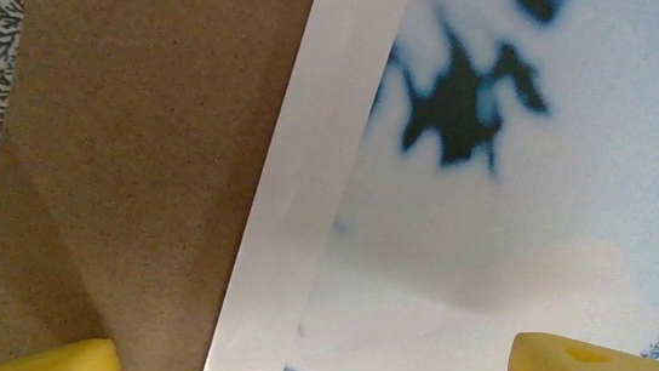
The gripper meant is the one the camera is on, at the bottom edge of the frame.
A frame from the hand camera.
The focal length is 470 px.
- To center the board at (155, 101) on the gripper's axis, what sideways and vertical motion is required? Reply in plain English.
- Needs 29 mm left and 48 mm up to point at the board.
